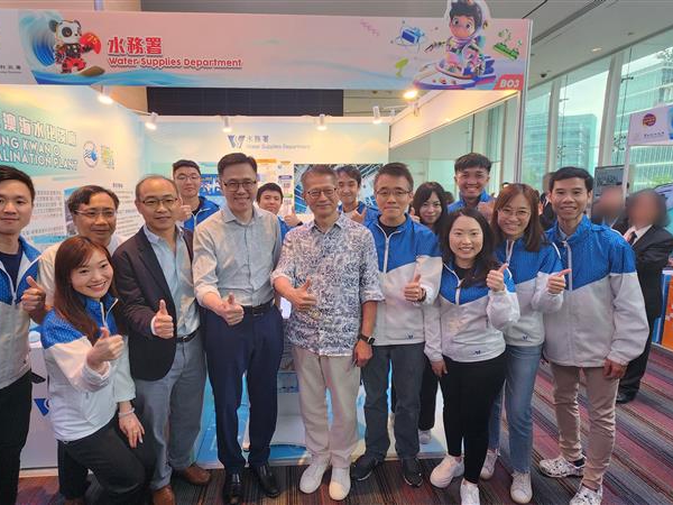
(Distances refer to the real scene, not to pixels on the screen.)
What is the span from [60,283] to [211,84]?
1.55 metres

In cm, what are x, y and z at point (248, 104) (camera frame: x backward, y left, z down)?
(-698, 158, -262)

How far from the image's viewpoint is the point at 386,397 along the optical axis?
2199mm

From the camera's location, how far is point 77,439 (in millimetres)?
1459

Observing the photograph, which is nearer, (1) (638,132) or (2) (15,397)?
(2) (15,397)

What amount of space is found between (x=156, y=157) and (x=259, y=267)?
171 inches

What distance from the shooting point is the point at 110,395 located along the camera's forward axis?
156cm

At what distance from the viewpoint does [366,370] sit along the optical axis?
214 centimetres

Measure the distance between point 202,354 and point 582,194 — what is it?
6.48 ft

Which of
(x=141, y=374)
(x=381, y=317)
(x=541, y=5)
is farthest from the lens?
(x=541, y=5)

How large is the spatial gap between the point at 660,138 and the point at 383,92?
5.86 meters

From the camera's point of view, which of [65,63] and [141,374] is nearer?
[141,374]

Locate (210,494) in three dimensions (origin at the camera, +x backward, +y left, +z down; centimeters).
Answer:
(-209, 68, 130)

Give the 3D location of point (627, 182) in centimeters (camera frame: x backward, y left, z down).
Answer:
(-520, -354, -86)

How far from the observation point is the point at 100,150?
412 centimetres

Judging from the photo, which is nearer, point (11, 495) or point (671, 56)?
point (11, 495)

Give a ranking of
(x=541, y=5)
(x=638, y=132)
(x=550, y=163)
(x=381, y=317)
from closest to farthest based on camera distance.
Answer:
(x=381, y=317) → (x=638, y=132) → (x=541, y=5) → (x=550, y=163)

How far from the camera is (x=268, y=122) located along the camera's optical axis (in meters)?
5.52

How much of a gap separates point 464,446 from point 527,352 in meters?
0.55

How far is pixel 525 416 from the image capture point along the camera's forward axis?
2089 millimetres

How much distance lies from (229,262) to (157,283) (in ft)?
1.10

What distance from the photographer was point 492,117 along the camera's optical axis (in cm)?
1041

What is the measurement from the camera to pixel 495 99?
3037mm
